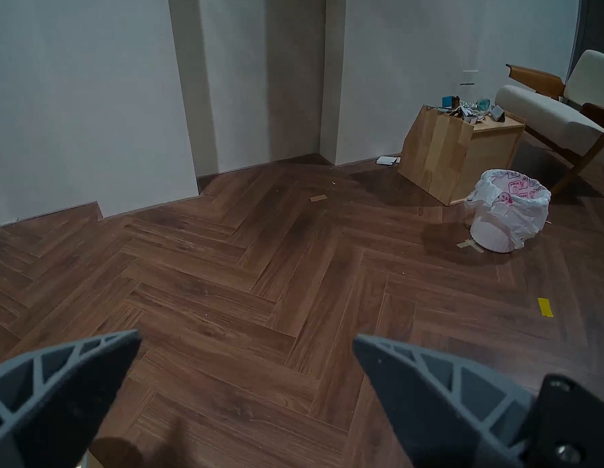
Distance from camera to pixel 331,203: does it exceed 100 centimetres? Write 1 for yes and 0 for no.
1
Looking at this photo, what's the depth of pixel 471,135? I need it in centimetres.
141 centimetres
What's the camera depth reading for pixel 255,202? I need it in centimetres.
158 centimetres
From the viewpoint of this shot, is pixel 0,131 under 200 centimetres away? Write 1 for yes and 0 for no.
1
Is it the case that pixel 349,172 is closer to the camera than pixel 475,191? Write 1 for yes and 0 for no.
0
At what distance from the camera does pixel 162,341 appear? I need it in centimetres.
94 centimetres
